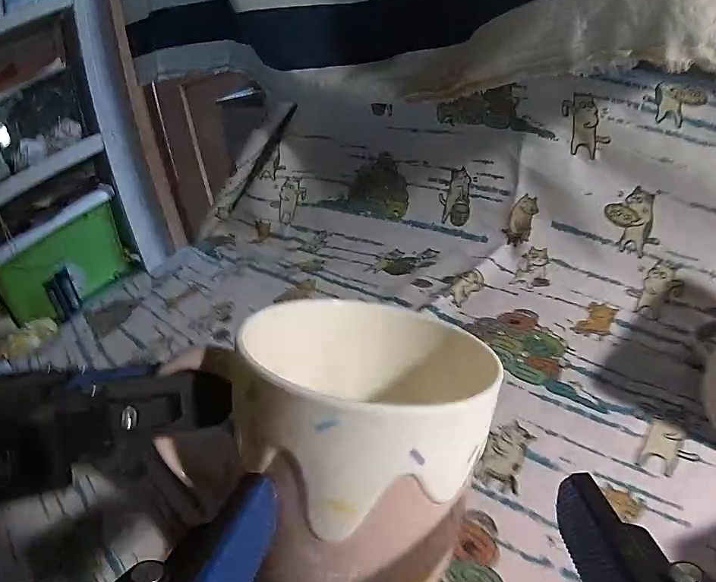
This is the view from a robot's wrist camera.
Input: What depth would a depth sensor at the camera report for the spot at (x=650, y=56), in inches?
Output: 7.0
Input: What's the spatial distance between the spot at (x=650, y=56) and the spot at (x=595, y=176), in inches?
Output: 5.7
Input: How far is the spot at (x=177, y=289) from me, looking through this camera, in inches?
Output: 17.2
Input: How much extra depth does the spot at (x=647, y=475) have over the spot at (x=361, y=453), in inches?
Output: 2.6
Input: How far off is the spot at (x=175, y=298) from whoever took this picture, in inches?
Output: 16.6
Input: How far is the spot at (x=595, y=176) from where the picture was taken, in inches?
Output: 12.3
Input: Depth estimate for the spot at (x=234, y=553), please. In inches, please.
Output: 3.2
